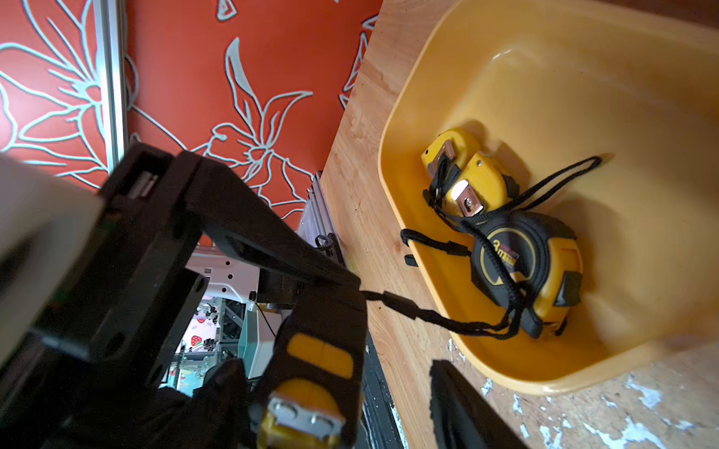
Taking depth into account, the spot at pixel column 362, row 270 and the spot at pixel column 516, row 22 are 31.9 cm apart.
Compared with the spot at pixel column 508, row 42, the spot at pixel column 362, row 270 is farther from the lens by 18.2 cm.
The spot at pixel column 496, row 168 appears at a camera distance of 22.3 cm.
